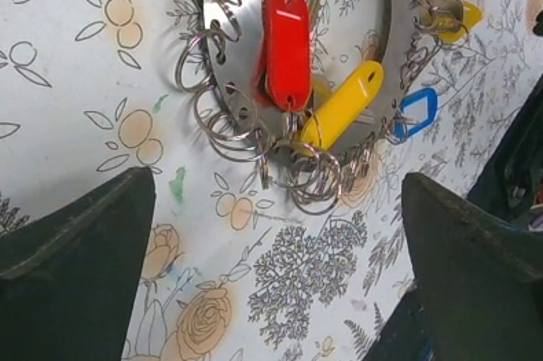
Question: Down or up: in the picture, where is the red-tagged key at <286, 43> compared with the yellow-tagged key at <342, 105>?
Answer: Up.

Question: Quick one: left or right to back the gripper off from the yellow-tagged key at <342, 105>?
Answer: Left.

